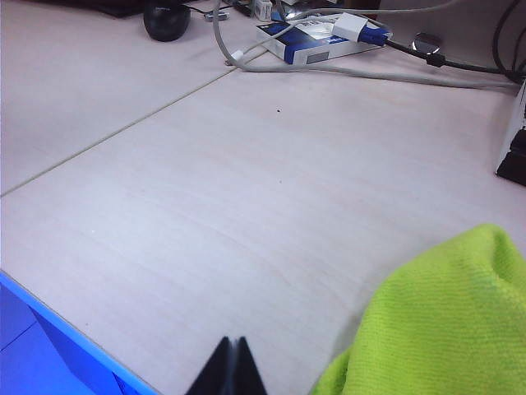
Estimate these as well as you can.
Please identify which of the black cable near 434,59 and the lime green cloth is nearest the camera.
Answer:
the lime green cloth
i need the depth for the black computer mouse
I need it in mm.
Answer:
515 millimetres
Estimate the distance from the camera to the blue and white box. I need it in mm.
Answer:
512 millimetres
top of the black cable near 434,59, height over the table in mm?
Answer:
21 millimetres
